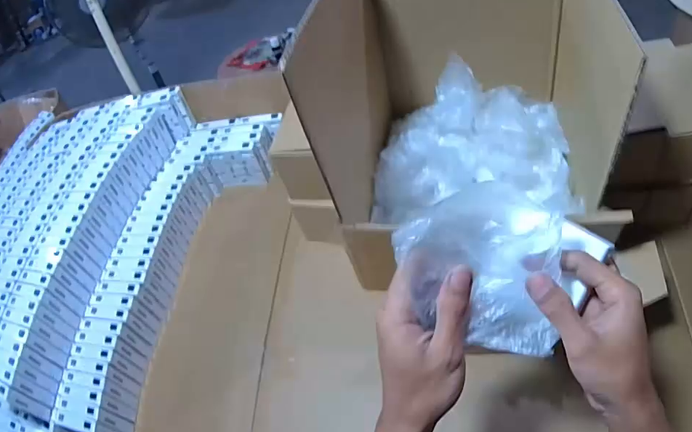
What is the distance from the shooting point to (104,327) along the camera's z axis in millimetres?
587

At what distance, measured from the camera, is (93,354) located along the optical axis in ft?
1.83

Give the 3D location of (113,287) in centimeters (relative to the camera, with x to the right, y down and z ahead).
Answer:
(-36.8, 11.5, 62.8)

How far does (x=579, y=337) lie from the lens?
25.9 cm

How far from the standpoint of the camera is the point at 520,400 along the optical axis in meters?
0.49

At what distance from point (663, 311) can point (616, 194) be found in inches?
7.20

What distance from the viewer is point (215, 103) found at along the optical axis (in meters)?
0.83

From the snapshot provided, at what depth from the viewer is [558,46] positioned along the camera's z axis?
1.910ft

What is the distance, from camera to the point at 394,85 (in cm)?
70.6

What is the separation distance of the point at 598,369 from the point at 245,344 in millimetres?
501

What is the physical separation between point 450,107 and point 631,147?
0.825 ft

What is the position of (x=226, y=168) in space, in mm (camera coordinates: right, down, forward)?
(-223, -83, 806)

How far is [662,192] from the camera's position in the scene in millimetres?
523

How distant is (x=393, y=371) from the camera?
289 mm

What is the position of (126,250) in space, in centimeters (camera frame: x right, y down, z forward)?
(-36.1, 6.1, 67.0)
